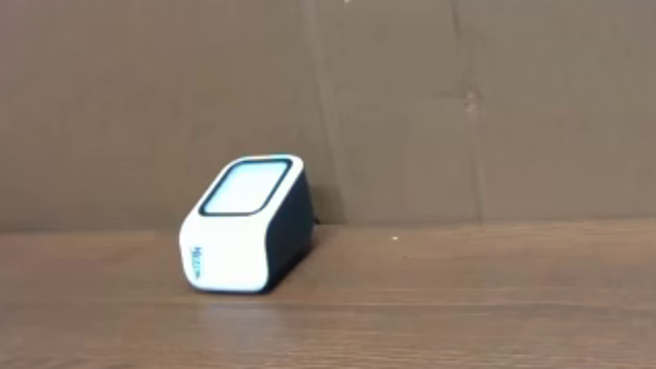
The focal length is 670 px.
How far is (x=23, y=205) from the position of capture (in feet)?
3.077

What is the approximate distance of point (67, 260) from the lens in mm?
781

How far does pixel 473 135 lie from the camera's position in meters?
0.623

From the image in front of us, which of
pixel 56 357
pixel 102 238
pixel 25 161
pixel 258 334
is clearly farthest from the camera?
pixel 25 161

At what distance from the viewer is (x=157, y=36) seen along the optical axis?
2.412 feet

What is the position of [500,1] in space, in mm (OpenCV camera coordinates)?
(147, -155, 570)

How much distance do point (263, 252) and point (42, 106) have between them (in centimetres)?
41.9

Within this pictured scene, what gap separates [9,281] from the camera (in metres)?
0.760

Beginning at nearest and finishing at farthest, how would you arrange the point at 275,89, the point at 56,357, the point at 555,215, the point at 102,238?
the point at 56,357 < the point at 555,215 < the point at 275,89 < the point at 102,238

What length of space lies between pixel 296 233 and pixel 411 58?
19.4 centimetres

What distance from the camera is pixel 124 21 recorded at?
0.747 meters

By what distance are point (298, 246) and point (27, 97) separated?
0.421 m

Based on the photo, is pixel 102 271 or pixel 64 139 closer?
pixel 102 271

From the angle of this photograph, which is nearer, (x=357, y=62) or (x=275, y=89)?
(x=357, y=62)

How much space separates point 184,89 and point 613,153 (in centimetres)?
44.4

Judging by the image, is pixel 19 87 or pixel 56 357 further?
pixel 19 87

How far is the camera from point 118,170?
83.6 cm

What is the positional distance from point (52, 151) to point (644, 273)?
70.3 cm

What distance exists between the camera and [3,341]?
620 mm

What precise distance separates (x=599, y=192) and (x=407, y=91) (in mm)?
202

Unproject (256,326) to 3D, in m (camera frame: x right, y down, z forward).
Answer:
(-0.056, 0.115, 0.543)

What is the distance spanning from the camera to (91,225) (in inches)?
35.20

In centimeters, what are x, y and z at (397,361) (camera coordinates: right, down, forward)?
(4.8, 12.2, 45.1)
